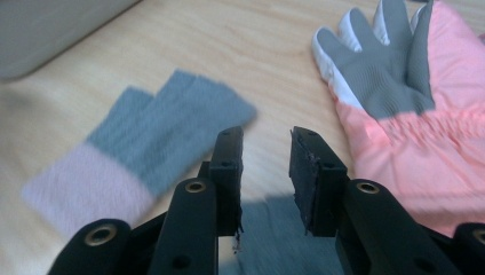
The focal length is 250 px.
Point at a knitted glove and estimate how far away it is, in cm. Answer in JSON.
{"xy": [154, 142], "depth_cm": 18.5}
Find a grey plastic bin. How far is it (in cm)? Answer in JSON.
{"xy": [52, 29], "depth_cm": 25.7}
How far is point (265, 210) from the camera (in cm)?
15.4
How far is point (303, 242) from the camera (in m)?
0.142
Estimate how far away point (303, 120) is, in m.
0.202
